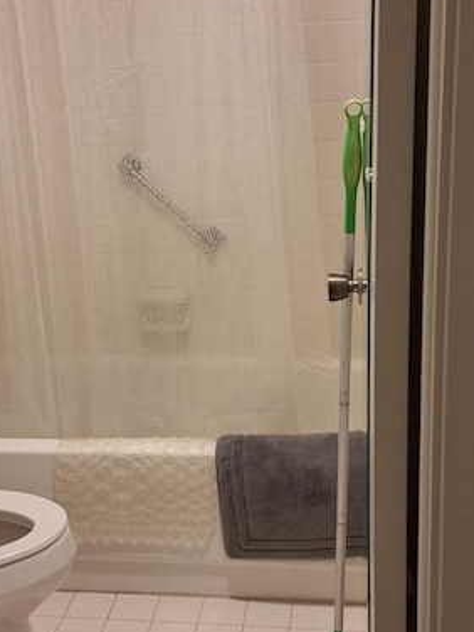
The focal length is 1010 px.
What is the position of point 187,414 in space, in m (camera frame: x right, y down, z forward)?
(-0.14, 0.27, 2.75)

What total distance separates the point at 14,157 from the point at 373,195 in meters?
1.73

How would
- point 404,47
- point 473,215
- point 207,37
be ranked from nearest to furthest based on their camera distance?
point 473,215 → point 404,47 → point 207,37

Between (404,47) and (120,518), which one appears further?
(120,518)

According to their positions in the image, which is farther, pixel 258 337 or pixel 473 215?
pixel 258 337

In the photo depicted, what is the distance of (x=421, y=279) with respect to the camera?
106cm

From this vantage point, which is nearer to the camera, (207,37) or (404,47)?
(404,47)

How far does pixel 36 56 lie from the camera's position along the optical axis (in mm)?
2556

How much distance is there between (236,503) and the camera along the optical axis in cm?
257

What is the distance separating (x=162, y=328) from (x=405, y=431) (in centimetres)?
176

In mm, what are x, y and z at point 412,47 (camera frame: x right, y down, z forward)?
(167, -255, 952)

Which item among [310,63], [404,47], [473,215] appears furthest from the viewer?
[310,63]

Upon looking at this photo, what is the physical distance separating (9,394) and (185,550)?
66cm

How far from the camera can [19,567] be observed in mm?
2122

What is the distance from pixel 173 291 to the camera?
2.72 meters

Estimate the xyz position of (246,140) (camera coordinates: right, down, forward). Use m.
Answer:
(0.02, -0.45, 2.55)

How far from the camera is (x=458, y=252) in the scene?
724 mm

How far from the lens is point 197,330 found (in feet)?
8.97

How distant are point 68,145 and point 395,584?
182 cm

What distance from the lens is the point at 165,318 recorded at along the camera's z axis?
2.74m

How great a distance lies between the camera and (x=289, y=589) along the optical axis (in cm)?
264

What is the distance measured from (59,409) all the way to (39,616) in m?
0.55

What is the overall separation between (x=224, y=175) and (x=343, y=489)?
94 centimetres
